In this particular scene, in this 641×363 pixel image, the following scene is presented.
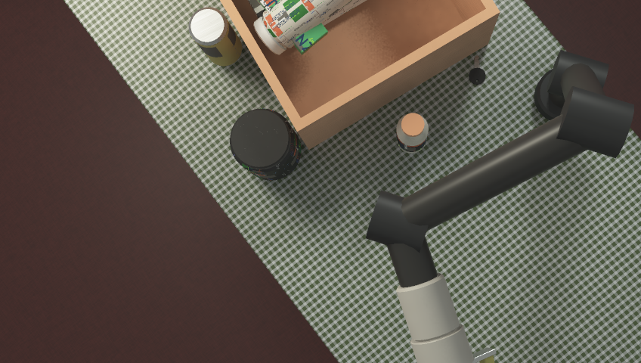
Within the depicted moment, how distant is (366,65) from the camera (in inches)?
56.62

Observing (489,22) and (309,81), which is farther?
(309,81)

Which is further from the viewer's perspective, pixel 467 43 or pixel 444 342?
pixel 467 43

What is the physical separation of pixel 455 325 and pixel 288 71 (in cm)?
50.3

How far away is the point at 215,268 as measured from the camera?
2.351m

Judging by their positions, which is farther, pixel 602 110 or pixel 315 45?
pixel 315 45

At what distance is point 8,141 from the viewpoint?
2423 mm

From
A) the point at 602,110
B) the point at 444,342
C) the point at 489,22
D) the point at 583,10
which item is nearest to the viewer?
the point at 602,110

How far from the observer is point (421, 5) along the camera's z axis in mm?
1441

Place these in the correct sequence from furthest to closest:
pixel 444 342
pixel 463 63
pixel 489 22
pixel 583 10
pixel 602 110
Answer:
pixel 583 10 → pixel 463 63 → pixel 489 22 → pixel 444 342 → pixel 602 110

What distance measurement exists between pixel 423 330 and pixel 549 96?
0.444 m

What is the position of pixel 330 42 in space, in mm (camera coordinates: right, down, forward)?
(15, -202, 1446)

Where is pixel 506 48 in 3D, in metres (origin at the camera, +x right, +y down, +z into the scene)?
(0.268, -0.192, 1.428)

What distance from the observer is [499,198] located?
140.7 centimetres

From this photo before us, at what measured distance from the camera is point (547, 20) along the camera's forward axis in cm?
235.0

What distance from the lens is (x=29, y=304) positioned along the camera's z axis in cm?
237.7

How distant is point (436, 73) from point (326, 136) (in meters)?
0.183

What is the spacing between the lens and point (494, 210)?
4.611 feet

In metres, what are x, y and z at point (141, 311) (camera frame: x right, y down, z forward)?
(-0.424, 0.308, 2.354)

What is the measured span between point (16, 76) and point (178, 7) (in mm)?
1105

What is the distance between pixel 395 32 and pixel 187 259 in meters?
1.088

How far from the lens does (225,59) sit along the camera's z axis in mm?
1416

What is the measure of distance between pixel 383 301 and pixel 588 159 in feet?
1.157
